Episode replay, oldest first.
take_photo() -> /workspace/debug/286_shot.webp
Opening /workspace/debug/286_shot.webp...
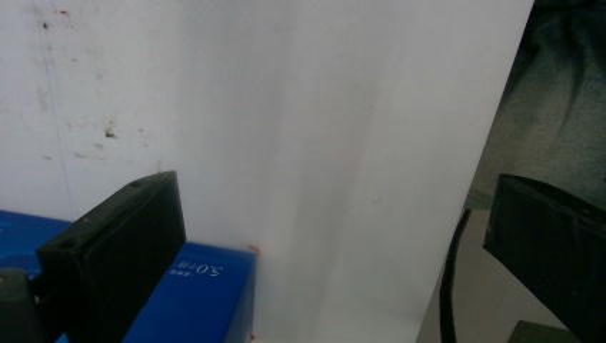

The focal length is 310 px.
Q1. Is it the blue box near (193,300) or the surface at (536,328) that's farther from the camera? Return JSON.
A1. {"answer": "surface at (536,328)"}

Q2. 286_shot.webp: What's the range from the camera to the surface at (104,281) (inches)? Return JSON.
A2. {"answer_in": 2.4}

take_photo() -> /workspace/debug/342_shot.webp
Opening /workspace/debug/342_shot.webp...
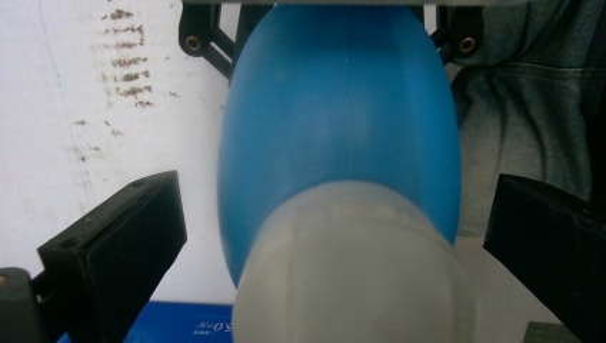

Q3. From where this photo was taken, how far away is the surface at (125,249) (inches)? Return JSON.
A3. {"answer_in": 2.6}

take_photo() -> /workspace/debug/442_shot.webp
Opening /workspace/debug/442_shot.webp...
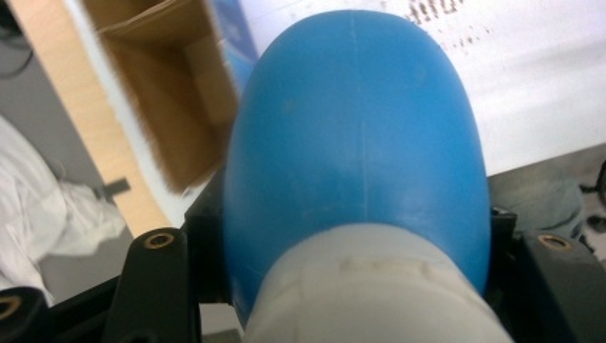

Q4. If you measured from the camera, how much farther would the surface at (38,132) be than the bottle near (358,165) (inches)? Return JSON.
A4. {"answer_in": 44.1}

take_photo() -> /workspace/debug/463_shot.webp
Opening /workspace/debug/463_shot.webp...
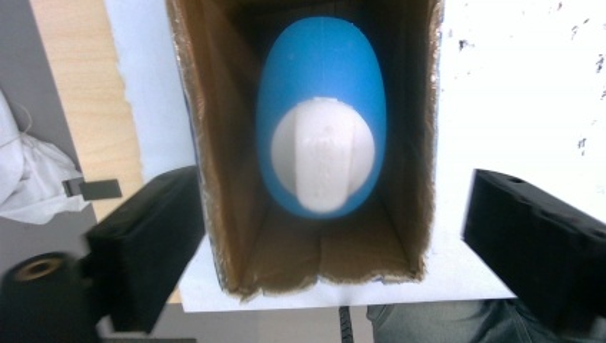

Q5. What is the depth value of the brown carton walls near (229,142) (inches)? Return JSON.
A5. {"answer_in": 6.4}

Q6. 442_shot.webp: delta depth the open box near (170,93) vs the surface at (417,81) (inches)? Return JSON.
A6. {"answer_in": 10.6}

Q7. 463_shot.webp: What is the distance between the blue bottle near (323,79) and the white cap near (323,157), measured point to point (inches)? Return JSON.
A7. {"answer_in": 1.1}

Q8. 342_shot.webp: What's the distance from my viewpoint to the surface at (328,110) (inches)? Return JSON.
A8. {"answer_in": 3.5}

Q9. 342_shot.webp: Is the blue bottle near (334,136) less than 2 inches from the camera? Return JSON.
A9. {"answer": false}

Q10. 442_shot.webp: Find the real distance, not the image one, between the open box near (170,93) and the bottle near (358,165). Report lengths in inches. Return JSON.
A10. {"answer_in": 13.0}

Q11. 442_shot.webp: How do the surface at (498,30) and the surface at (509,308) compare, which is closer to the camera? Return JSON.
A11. {"answer": "surface at (509,308)"}

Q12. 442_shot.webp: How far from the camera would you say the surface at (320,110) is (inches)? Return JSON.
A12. {"answer_in": 2.7}

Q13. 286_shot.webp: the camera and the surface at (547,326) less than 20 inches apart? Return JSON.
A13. {"answer": false}

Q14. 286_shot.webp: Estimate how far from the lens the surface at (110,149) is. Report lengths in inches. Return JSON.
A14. {"answer_in": 8.9}

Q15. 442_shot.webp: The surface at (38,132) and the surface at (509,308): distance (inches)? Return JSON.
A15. {"answer_in": 61.3}

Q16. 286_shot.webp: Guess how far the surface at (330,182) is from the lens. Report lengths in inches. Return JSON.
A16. {"answer_in": 8.6}

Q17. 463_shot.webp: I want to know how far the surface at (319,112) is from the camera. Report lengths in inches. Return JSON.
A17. {"answer_in": 3.6}

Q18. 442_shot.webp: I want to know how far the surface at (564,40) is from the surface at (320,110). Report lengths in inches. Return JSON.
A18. {"answer_in": 18.5}

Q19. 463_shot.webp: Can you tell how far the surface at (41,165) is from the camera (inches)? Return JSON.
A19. {"answer_in": 39.9}

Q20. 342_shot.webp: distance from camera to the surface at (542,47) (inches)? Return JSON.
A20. {"answer_in": 12.3}

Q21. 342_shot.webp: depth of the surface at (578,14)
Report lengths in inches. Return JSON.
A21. {"answer_in": 11.1}

